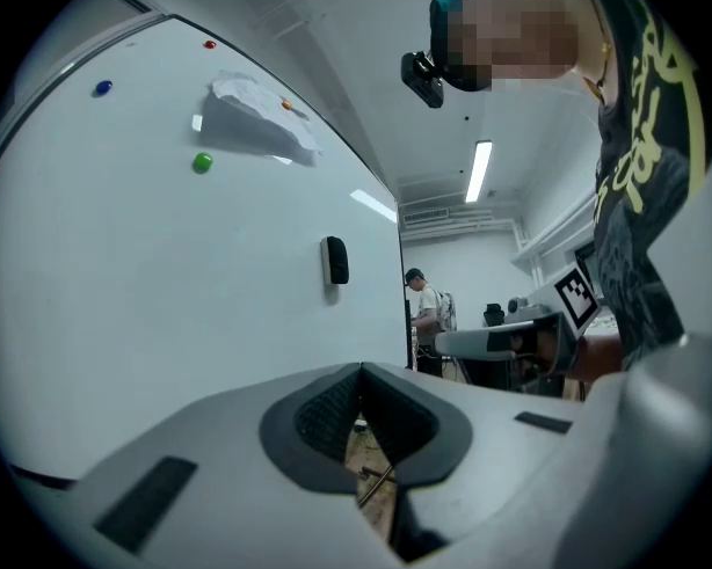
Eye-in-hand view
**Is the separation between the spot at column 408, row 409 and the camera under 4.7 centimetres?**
no

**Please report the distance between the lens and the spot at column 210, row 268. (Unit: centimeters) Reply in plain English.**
Depth: 20.1 centimetres.

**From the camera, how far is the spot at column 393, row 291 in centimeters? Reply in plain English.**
Maybe 69.8 centimetres.

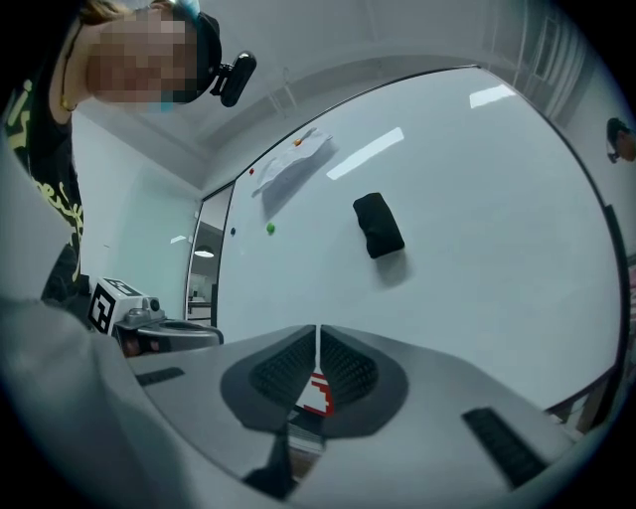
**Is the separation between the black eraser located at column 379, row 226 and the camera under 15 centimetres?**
no

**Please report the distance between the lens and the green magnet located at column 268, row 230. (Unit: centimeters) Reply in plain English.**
Depth: 41.7 centimetres.

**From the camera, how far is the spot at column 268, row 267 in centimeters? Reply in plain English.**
Maybe 38.7 centimetres.

